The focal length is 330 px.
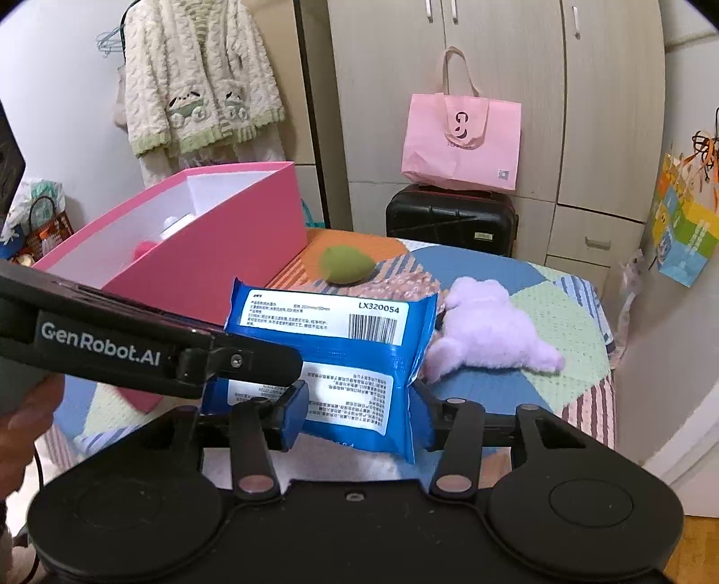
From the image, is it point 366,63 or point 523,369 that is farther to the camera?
point 366,63

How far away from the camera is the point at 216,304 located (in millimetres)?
287

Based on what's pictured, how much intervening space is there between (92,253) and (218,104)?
833 millimetres

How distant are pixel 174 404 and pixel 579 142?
43.09 inches

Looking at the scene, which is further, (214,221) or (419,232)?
(419,232)

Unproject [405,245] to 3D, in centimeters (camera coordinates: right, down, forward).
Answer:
(6.1, -8.2, 39.8)

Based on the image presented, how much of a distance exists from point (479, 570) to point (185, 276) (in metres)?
0.269

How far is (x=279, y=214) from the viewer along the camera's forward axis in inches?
13.73

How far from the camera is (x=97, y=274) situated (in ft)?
1.074

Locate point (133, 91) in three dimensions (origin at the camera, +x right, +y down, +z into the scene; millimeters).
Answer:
(-643, -645, 655)

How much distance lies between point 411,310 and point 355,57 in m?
1.022

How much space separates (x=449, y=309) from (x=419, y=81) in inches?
34.16

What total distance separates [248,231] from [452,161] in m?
0.689

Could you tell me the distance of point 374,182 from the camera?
106.6cm

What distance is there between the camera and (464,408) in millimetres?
94

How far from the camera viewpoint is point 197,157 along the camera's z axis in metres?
0.918

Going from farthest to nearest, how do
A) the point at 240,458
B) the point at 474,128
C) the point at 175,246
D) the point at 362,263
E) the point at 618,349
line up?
1. the point at 618,349
2. the point at 474,128
3. the point at 362,263
4. the point at 175,246
5. the point at 240,458

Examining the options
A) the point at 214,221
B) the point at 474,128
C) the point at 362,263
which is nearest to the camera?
the point at 214,221

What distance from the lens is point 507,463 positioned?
177mm

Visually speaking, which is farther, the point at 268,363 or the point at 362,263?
the point at 362,263

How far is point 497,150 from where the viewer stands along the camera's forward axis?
73.9 centimetres

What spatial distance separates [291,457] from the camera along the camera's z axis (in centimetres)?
19.8

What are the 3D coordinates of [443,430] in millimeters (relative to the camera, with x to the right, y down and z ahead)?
(27, 35, 94)
